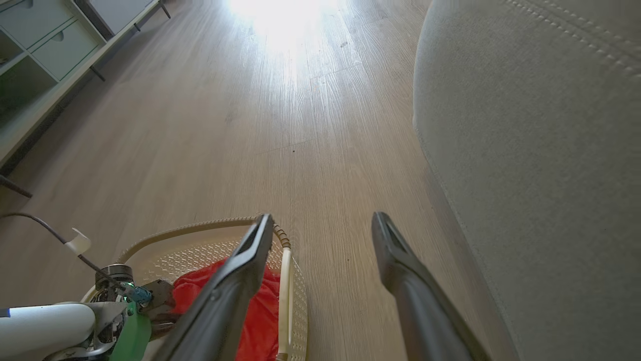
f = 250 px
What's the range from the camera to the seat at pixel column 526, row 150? Approximately 186 mm.
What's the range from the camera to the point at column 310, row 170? Approximately 580 mm.
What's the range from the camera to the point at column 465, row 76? Approximately 249 mm.
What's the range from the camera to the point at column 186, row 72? Approximately 1152 mm.
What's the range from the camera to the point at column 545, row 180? Approximately 173 mm.
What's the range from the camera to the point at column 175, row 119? Approximately 903 mm.
